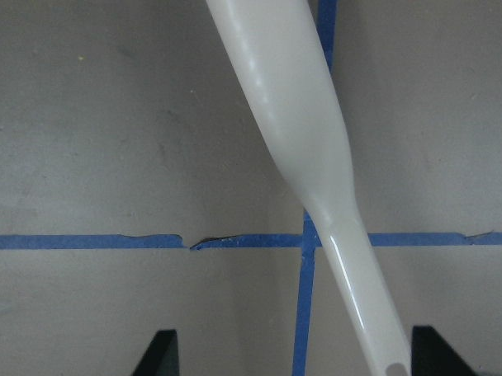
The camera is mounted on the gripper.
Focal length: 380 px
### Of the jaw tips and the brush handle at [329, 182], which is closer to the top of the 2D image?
The brush handle at [329, 182]

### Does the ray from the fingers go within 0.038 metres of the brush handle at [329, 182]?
No

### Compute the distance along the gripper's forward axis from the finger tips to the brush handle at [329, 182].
3 centimetres

